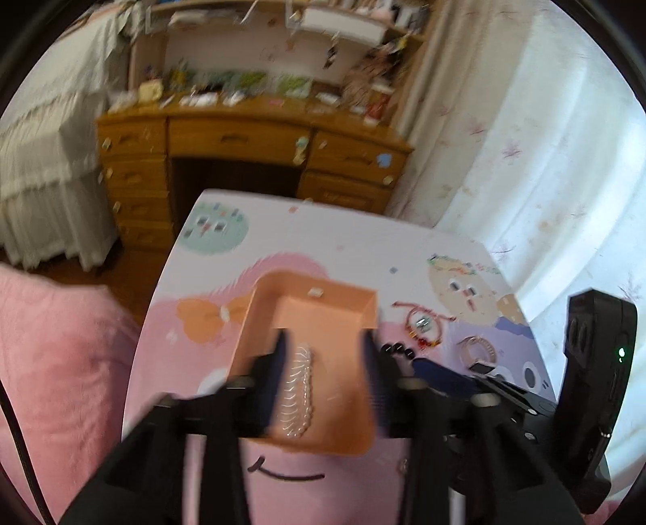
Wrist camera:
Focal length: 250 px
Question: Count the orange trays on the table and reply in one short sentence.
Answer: There is one orange tray on the table.

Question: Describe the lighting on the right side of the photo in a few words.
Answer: Bright daylight through sheer curtains

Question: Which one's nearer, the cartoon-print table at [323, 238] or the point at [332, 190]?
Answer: The cartoon-print table at [323, 238]

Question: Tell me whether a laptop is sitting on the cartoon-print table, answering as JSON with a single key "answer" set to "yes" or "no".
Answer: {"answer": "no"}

